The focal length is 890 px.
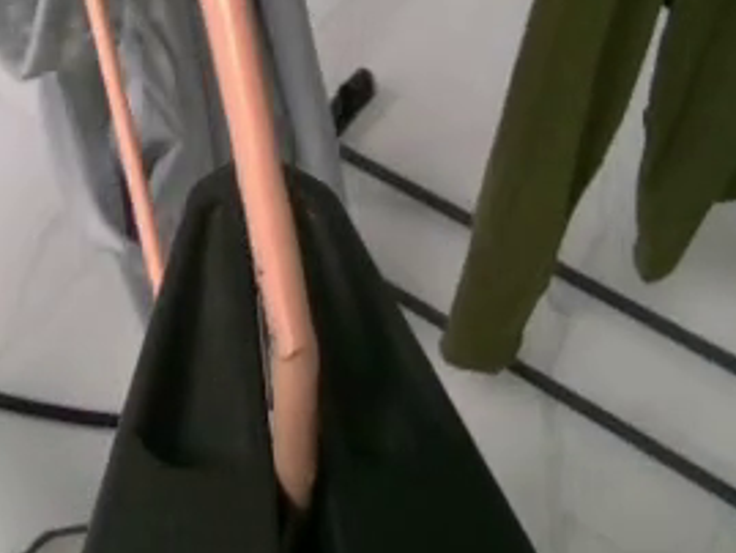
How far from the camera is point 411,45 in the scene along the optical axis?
1.403 meters

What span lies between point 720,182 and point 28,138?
1.029 metres

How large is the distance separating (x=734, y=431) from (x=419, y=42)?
69.2 centimetres

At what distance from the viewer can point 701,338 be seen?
1193mm

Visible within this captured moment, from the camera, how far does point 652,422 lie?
1153mm

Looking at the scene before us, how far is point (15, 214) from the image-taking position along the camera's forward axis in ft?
4.162

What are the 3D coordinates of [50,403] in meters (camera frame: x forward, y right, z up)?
(1.147, -0.430, -0.175)

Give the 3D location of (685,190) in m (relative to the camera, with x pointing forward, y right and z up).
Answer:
(0.681, 0.219, 0.063)

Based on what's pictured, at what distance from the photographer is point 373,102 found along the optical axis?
4.456 ft

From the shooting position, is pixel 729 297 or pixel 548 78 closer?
pixel 548 78

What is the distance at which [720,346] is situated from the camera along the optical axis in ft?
3.909

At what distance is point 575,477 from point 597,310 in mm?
218

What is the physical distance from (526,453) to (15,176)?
834 mm

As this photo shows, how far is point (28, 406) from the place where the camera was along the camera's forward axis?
3.754 feet

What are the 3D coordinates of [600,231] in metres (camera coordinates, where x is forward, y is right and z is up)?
(1.269, 0.301, 0.064)

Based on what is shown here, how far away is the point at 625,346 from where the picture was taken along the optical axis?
1.194m

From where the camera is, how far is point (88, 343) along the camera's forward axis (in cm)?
118.6

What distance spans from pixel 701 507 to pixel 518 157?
0.680 m

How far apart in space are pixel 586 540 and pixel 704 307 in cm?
33.7
